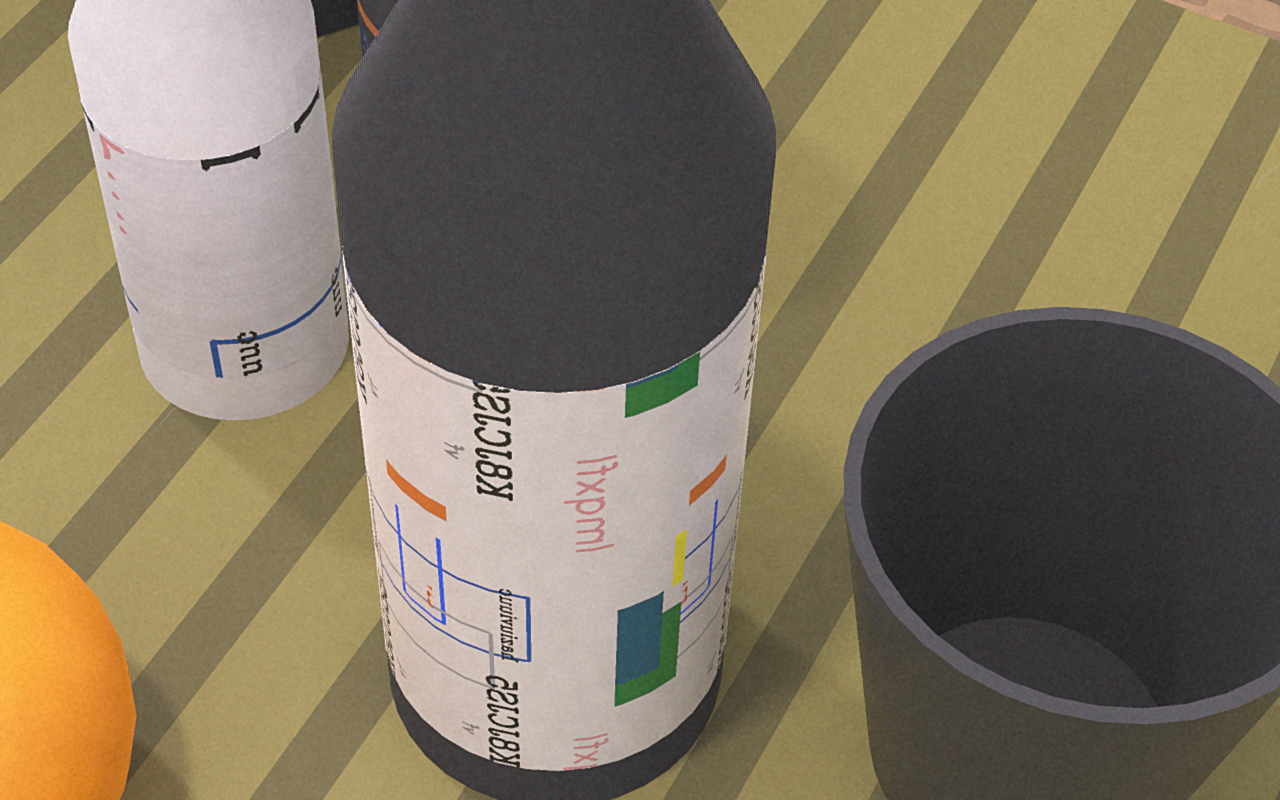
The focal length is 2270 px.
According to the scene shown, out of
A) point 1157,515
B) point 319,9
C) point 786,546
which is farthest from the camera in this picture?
point 319,9

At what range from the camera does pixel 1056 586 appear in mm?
468

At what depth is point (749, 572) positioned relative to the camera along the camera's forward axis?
0.486m

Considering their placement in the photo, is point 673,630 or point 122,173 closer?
point 673,630

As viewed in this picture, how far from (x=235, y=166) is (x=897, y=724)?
16.8 cm

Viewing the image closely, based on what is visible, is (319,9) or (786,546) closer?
(786,546)

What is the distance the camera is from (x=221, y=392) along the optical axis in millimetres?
500

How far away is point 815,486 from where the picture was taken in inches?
19.71

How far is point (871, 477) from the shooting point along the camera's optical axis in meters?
0.411

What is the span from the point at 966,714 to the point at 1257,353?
0.592ft

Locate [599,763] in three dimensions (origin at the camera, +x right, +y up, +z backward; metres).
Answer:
(-0.008, -0.070, -0.438)

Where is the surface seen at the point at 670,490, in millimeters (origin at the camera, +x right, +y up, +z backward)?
(5, -15, -377)

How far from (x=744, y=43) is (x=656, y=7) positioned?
0.274m

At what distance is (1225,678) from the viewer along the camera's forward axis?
0.433 meters

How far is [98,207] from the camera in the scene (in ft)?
1.795

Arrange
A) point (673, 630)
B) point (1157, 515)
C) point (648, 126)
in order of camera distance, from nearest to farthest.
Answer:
point (648, 126), point (673, 630), point (1157, 515)

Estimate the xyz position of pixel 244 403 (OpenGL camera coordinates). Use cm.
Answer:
(-8.8, -0.1, -50.3)

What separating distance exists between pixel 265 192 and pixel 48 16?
164 mm

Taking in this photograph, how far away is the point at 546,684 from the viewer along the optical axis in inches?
16.26

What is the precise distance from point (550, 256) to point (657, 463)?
0.177 ft

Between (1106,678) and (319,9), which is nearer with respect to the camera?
(1106,678)

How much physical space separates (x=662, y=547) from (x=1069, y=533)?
0.107m

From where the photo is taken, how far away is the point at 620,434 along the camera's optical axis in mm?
358
